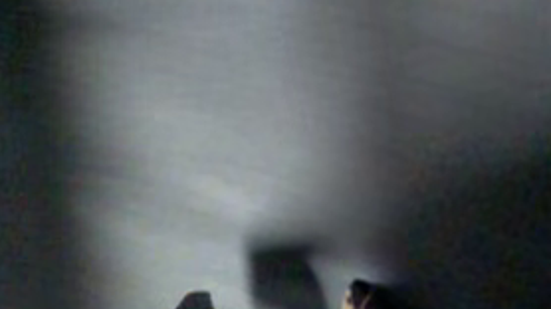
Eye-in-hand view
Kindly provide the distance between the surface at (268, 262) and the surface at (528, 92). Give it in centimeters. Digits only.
5
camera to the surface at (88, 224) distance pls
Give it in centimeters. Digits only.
12
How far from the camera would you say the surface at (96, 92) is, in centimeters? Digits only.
12
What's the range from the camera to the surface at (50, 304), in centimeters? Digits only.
13
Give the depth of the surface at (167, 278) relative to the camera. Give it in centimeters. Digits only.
12
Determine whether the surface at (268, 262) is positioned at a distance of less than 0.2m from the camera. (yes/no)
yes
